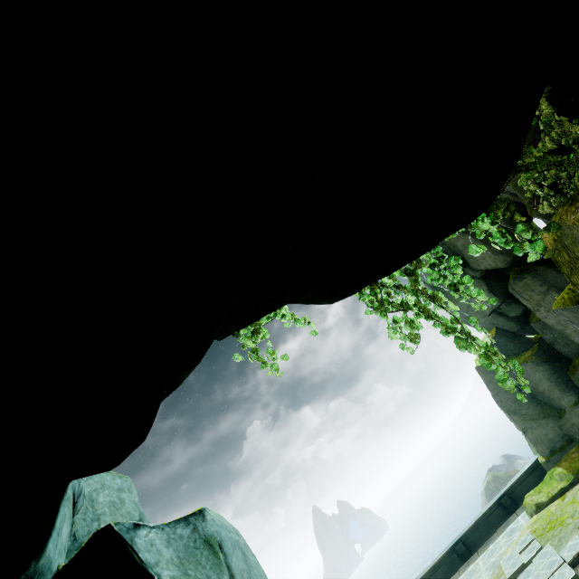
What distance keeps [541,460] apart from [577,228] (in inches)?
675

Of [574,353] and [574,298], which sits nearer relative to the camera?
[574,298]

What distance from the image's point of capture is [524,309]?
1600 cm

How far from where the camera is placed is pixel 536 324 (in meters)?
15.6

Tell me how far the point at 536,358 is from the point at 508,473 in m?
43.6

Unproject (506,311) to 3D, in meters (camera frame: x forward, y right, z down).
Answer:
(16.88, 12.63, 1.29)

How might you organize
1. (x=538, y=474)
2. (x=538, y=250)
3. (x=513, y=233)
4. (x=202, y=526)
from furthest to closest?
1. (x=538, y=474)
2. (x=513, y=233)
3. (x=538, y=250)
4. (x=202, y=526)

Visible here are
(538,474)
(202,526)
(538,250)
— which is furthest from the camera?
(538,474)

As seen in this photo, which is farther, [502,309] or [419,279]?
[502,309]

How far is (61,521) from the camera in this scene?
80.4 inches

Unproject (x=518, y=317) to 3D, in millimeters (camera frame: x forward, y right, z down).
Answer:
(16922, 13405, 1666)

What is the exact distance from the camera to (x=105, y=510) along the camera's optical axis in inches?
110

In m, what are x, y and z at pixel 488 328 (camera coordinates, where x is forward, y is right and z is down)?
(18.56, 12.73, 2.52)

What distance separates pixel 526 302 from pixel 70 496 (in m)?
18.6

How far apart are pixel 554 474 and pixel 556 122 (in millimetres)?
15393

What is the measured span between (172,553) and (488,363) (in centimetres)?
406

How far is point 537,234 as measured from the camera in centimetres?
418

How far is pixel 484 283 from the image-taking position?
16.4 m

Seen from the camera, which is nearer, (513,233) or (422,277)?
(513,233)

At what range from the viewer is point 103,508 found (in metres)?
2.80

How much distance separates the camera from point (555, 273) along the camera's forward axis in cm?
1367

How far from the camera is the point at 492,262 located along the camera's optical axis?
14.9 metres

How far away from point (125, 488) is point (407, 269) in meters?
4.92
